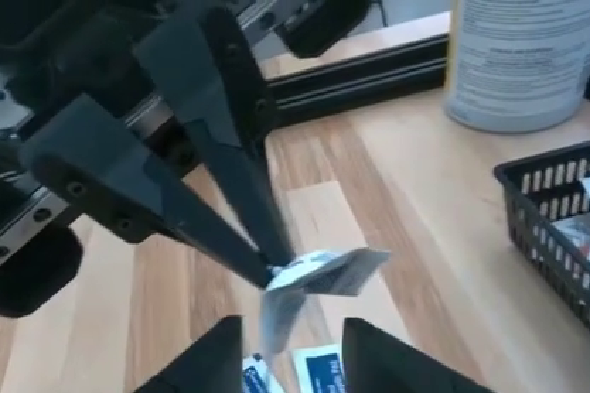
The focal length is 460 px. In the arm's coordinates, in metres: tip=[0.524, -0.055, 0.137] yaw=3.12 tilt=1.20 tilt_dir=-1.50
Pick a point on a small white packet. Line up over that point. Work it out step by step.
Small white packet: at (320, 361)
Spot straight below the gripper: below the image
Error right in the image ≈ 0.000 m
Error up in the image ≈ 0.088 m
Image right, in the arm's axes = (cos(yaw), sin(yaw)) = (cos(3.12), sin(3.12)) = (-1.000, 0.022)
Image up, in the arm's axes = (-sin(yaw), cos(yaw)) = (-0.022, -1.000)
Move = error right × image right + error up × image up = 0.000 × (-1.000, 0.022) + 0.088 × (-0.022, -1.000) = (-0.002, -0.088) m
Target = tip + move = (0.524, -0.055) + (-0.002, -0.088) = (0.522, -0.143) m
Length of the move = √((-0.002)² + (-0.088)²) = 0.088 m
Lined up to begin with (within 0.02 m)? 0.088 ≥ 0.02, so no
